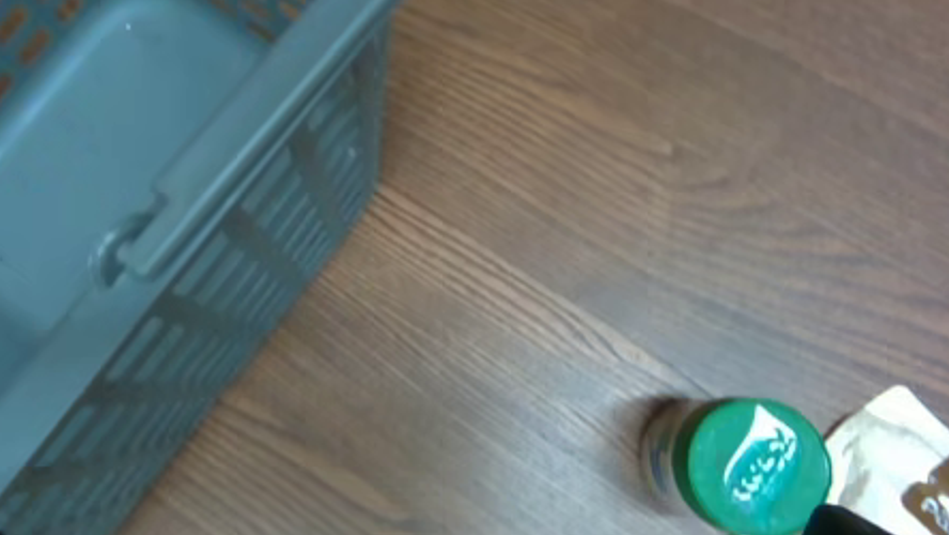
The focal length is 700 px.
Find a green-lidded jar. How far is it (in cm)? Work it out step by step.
Pixel: (732, 452)
Endpoints: (736, 399), (736, 533)
Apparent span = 533 - 399 = 134 px
True span ~ 6.2 cm
Depth = focal length * true span / apparent span = 700 * 6.2 / 134 = 32.4 cm
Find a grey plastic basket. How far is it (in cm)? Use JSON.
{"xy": [35, 123], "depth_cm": 44.4}
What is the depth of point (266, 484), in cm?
42.8
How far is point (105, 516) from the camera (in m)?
0.36
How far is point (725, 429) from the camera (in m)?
0.33
